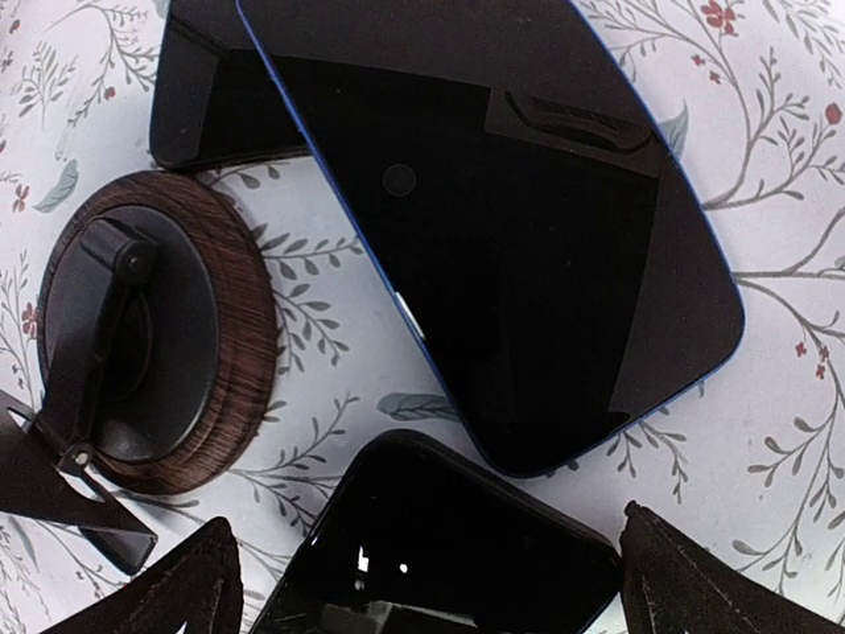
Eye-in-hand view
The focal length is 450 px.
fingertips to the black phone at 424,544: 0.2 centimetres.
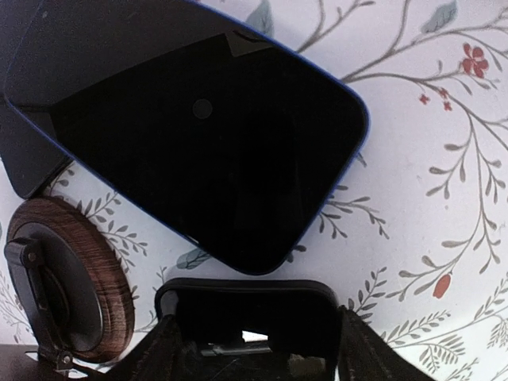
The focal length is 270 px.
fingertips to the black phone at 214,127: 7.4 centimetres.
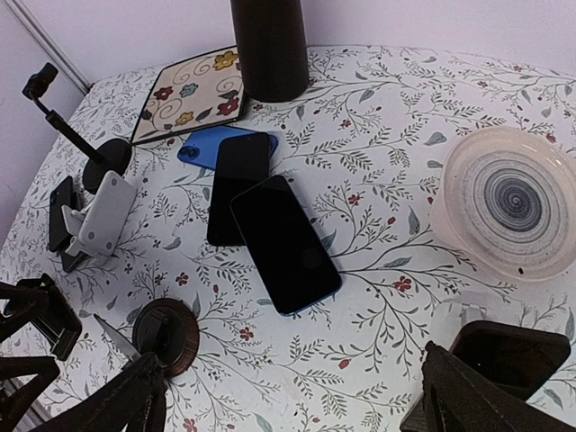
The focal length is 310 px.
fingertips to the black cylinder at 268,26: 35.1 centimetres.
